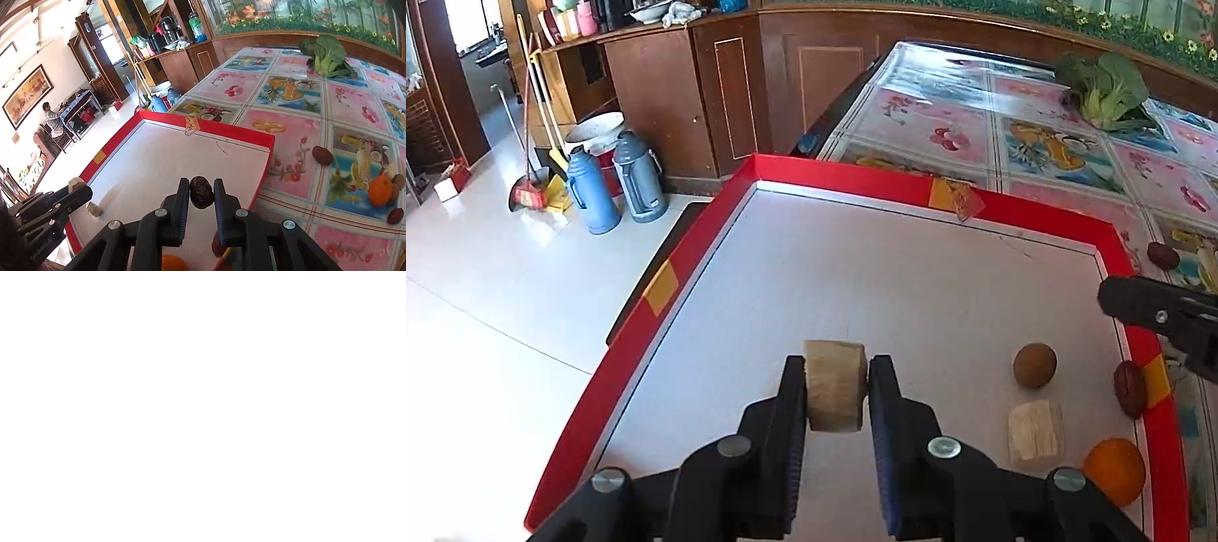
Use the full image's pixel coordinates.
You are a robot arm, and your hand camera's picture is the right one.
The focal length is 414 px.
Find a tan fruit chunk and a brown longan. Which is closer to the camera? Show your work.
Tan fruit chunk: pixel (834, 384), depth ≈ 10.2 cm
Brown longan: pixel (1033, 364), depth ≈ 16.9 cm
Comparison: 10.2 < 16.9
Answer: tan fruit chunk
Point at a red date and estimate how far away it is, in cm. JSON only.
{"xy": [1128, 389], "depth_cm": 16.4}
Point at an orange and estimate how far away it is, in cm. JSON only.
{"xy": [1113, 471], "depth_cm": 12.2}
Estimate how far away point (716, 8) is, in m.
1.20
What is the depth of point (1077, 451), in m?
0.15
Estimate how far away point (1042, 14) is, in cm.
102.3
